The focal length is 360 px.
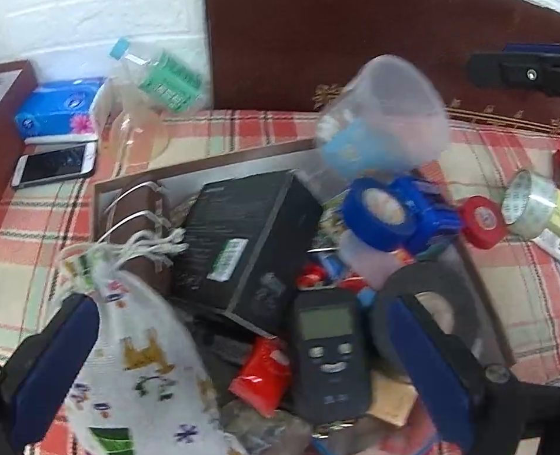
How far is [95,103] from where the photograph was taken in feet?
1.421

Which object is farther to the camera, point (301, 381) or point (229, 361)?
point (229, 361)

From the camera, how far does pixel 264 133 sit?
0.492 metres

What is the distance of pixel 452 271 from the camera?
22.0 centimetres

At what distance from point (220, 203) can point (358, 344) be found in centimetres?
13.6

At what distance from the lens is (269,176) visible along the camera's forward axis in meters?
0.241

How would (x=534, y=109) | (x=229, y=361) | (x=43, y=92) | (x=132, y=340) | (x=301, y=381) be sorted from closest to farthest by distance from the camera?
1. (x=132, y=340)
2. (x=301, y=381)
3. (x=229, y=361)
4. (x=43, y=92)
5. (x=534, y=109)

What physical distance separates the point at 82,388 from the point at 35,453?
239 mm

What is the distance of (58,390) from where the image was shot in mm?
75

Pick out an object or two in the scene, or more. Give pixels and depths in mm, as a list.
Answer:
- black meter (329, 353): 205 mm
- printed cloth drawstring bag (144, 377): 149 mm
- red tape roll (483, 221): 421 mm
- shallow brown tray (186, 179): 319 mm
- phone (56, 168): 431 mm
- black box (250, 241): 213 mm

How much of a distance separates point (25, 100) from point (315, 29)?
0.442 m

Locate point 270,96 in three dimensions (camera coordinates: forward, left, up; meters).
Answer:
(0.511, 0.012, 0.193)

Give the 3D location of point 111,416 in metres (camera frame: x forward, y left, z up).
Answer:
(0.142, 0.077, -0.093)

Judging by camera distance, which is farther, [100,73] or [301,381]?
[100,73]

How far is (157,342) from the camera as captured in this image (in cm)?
15.7

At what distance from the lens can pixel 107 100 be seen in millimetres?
463

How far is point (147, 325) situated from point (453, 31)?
1.672ft

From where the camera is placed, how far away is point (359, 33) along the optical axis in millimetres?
424
